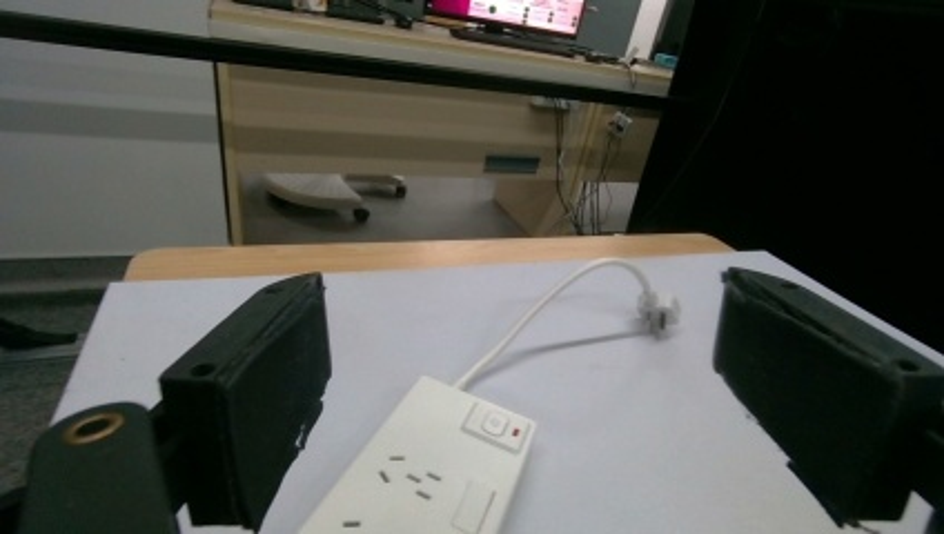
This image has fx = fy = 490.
Query: How wide is the plug seen at column 660, row 308, for grasping purposes, in cm? Digits only.
Result: 3.5
Query: How far from the camera would you say the plug seen at column 660, row 308 is, in cm? Digits only.
Result: 45.2
